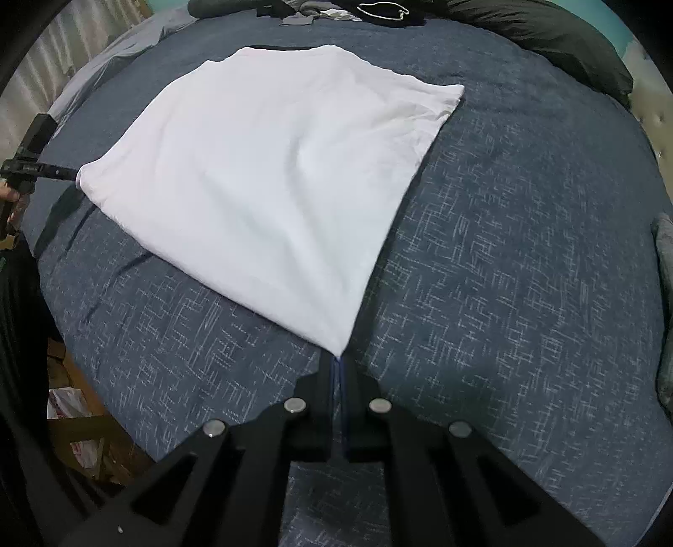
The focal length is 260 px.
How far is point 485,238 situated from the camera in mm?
185

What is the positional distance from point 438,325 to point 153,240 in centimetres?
26.0

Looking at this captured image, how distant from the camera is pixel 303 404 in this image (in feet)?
0.256

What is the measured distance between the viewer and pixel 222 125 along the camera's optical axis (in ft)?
0.805

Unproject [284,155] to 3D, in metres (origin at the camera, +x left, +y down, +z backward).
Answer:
(0.047, -0.124, -0.219)

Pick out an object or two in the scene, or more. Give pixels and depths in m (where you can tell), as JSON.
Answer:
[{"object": "dark pillow", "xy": [559, 38]}, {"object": "dark blue cover", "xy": [504, 252], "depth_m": 0.179}]

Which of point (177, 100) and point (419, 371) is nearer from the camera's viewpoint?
point (419, 371)

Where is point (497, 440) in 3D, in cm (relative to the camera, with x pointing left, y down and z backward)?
(-11.5, 10.9, -13.0)

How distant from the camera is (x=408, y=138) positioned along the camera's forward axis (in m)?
0.219

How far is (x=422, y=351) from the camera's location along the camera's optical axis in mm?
160

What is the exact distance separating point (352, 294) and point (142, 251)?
0.211 meters

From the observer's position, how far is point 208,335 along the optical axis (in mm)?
174

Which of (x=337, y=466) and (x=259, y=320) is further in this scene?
(x=259, y=320)

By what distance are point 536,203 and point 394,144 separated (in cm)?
15.9

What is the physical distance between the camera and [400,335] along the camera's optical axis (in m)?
0.166

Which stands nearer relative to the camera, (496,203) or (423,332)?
(423,332)

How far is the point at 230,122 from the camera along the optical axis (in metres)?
0.245

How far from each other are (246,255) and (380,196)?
0.379 ft
